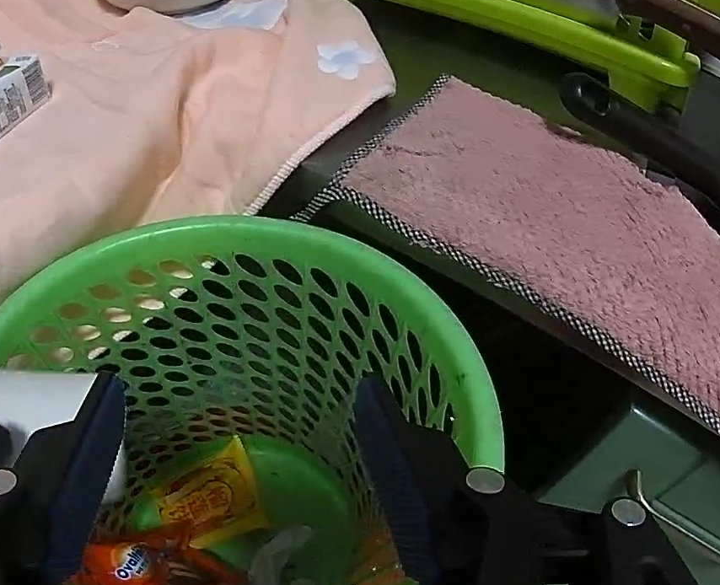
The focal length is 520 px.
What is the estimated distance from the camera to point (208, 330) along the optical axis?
13.38 inches

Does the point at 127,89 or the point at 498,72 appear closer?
the point at 127,89

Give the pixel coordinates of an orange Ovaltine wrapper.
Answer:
[153, 580]

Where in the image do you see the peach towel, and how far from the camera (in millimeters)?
(153,117), 288 millimeters

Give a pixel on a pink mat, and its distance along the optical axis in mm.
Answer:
[615,251], 249 mm

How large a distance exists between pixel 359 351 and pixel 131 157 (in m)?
0.18

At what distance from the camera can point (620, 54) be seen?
0.32m

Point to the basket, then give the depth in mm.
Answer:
(153,243), 286 mm

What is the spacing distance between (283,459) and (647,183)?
35.8 centimetres

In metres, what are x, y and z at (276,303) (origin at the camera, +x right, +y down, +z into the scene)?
(-0.052, 0.007, 0.325)

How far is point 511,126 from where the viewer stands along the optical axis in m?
0.32

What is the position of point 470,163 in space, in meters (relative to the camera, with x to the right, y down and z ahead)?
(0.066, -0.073, 0.290)

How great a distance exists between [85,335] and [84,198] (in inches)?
3.37

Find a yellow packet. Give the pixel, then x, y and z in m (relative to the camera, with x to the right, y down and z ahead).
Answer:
(211, 494), at (-0.111, 0.163, 0.381)

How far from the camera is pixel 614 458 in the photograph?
27.8 centimetres

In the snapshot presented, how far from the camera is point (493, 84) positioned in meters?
0.36

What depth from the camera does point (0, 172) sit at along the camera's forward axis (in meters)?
0.26

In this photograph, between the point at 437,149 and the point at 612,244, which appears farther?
the point at 437,149

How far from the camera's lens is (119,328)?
0.999 feet

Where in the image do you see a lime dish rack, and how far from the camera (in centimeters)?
(481,5), 35.8 centimeters

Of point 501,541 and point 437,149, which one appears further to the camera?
point 437,149

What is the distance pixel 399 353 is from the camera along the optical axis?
28.8 cm

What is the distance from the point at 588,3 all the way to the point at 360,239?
0.25m
